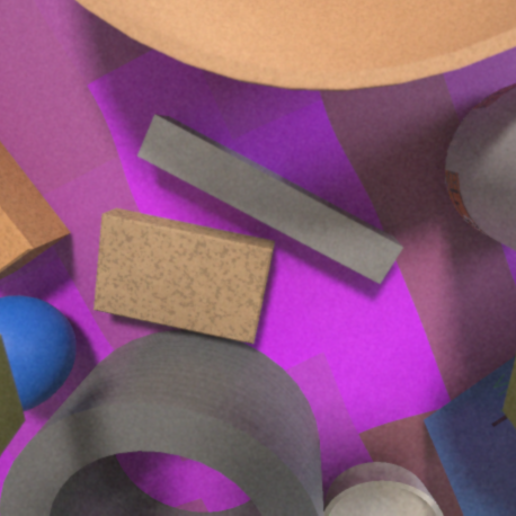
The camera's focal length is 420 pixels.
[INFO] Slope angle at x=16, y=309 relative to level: 81°
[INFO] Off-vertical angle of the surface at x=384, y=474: 12°
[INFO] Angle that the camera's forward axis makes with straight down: 18°
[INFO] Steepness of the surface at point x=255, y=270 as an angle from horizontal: 0°
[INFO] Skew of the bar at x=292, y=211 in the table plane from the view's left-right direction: 27°
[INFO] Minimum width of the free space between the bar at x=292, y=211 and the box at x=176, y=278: 0.8 cm
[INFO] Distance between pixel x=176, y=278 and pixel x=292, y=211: 4.9 cm
